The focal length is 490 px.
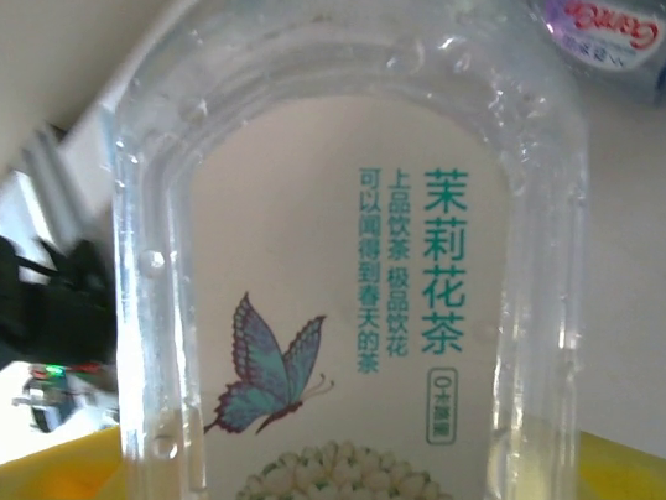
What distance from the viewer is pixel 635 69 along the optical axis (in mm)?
224

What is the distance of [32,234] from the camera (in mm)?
539

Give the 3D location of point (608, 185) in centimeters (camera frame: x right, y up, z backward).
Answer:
(14.5, 3.4, -25.2)

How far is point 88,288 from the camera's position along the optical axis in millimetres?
436

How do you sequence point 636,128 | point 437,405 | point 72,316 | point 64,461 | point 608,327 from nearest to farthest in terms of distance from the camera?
point 437,405, point 64,461, point 608,327, point 636,128, point 72,316

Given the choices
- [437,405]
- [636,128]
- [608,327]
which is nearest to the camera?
[437,405]

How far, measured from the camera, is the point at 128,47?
1.954 feet

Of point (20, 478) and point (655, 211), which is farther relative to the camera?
point (655, 211)

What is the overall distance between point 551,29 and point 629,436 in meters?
0.203

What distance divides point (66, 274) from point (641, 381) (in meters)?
0.461

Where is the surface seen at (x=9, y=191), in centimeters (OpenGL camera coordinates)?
(-39.6, 7.2, -59.7)

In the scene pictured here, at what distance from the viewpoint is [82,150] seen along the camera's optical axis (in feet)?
1.763

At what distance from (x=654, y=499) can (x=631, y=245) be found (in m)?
0.204

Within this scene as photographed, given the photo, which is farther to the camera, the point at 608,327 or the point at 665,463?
the point at 608,327

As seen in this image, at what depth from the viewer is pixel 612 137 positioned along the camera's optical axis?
259 millimetres

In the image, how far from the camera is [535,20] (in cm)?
25.8

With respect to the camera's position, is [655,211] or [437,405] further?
[655,211]

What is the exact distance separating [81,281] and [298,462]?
45.4 cm

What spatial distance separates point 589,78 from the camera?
0.819 feet

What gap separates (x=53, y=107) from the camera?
593mm

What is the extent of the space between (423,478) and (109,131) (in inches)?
21.16

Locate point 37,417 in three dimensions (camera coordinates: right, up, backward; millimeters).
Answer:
(-262, -149, -428)

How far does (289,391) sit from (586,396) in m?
0.224
